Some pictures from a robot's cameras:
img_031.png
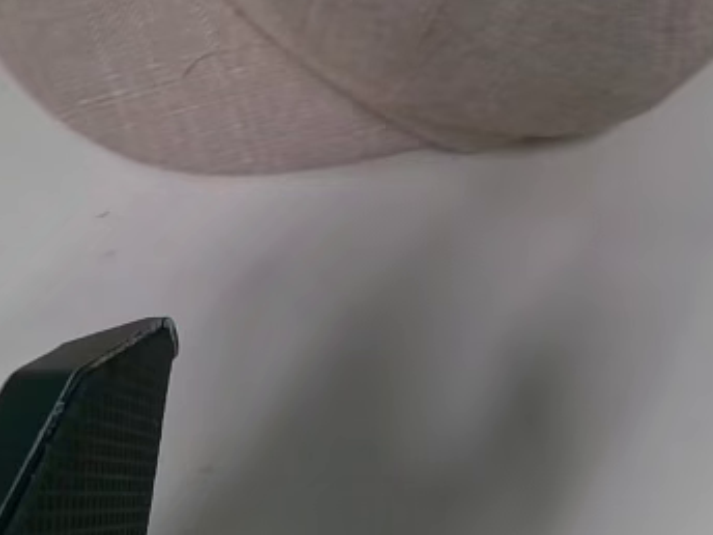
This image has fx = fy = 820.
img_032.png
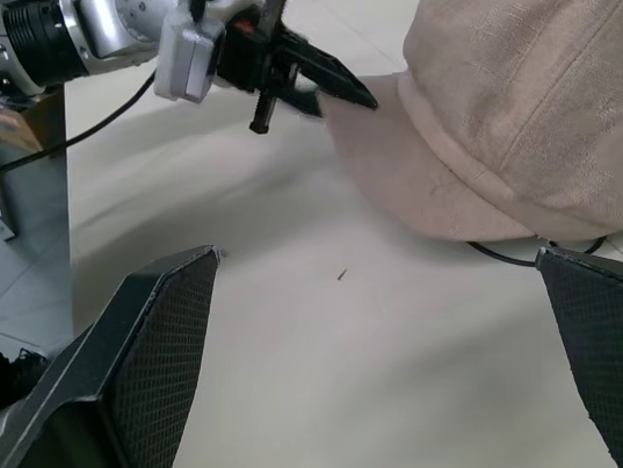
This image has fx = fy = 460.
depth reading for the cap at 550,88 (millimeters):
226
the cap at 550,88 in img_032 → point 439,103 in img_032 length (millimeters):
69
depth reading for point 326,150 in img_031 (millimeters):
195
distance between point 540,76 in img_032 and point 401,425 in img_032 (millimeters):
200
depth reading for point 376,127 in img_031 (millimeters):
193
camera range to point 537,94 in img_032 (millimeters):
230
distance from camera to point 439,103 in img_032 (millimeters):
281
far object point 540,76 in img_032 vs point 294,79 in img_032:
point 294,79 in img_032
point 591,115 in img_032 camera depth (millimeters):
231
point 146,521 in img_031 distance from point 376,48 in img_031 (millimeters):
113
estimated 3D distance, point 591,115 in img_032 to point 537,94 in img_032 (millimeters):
30
